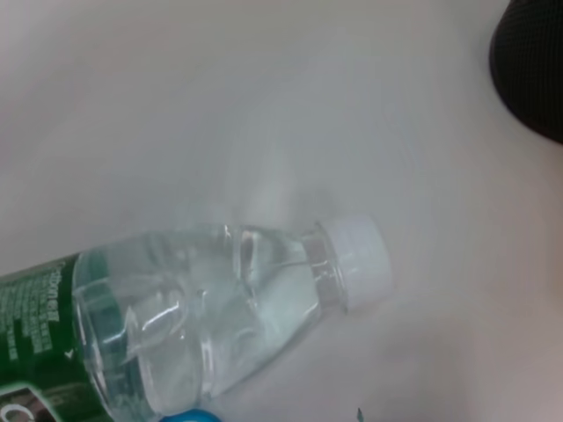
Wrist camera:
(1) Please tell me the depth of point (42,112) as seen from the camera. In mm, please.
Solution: 239 millimetres
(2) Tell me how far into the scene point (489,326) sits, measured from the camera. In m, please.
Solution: 0.203 metres
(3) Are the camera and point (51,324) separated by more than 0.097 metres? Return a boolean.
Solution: true
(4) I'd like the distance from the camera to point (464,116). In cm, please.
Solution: 22.8 centimetres
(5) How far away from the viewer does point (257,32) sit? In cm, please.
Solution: 24.5 centimetres
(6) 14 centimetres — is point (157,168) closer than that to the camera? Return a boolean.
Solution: false
